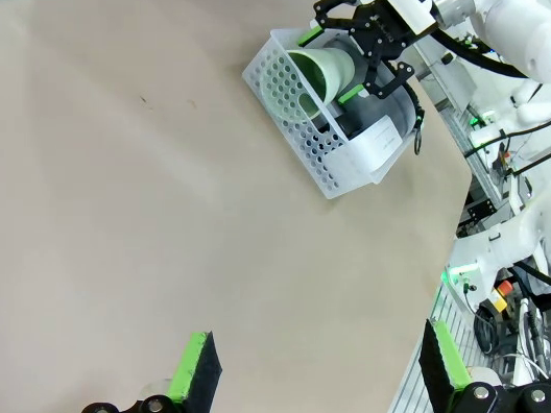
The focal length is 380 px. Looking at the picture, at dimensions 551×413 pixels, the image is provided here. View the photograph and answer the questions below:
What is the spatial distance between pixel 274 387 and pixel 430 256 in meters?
0.408

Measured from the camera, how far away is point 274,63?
0.422 meters

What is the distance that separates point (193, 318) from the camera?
28.8 cm

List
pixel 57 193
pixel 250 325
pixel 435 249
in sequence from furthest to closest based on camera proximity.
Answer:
pixel 435 249, pixel 250 325, pixel 57 193

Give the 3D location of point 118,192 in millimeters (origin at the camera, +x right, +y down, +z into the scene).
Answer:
(-128, -13, 291)

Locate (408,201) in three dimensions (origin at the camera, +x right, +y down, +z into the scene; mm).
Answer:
(231, -10, 628)

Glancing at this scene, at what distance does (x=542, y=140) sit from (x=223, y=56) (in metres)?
2.494

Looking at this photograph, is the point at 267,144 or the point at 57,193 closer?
the point at 57,193

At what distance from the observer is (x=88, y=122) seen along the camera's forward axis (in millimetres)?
296

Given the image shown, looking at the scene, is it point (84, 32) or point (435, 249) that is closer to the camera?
point (84, 32)

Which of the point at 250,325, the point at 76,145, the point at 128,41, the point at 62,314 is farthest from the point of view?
the point at 128,41

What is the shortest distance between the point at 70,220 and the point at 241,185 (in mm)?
179

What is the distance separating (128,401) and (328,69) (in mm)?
376

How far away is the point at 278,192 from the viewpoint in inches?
16.35

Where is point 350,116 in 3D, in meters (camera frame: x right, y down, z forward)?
(0.107, -0.133, 0.532)

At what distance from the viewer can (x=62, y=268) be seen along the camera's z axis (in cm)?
23.6

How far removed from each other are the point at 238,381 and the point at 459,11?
1.448ft

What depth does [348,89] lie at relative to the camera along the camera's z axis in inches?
18.49

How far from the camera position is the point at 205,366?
113mm

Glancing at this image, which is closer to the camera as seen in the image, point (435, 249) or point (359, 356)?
point (359, 356)

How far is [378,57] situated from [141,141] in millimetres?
284

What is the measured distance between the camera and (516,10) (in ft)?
1.046

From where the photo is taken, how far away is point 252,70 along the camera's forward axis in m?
0.448
